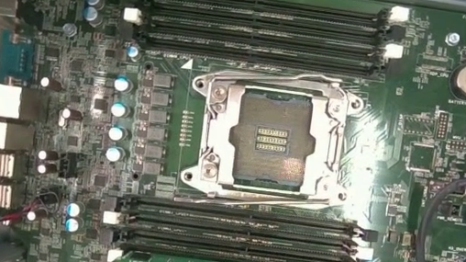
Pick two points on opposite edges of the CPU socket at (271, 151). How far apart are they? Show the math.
True span ≈ 7.5 cm
Edge pixels: (267, 200), (278, 76)
Span in the image = √((278 - 267)² + (200 - 76)²) = 124 px
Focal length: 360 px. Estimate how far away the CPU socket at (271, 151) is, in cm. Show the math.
Depth = focal length · true span / span in the image = 360 · 7.5 / 124 = 21.8 cm
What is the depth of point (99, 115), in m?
0.220
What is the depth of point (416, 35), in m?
0.216
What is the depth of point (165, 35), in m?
0.215
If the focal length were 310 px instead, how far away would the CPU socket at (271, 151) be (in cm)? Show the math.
Depth = focal length · true span / span in the image = 310 · 7.5 / 124 = 18.8 cm
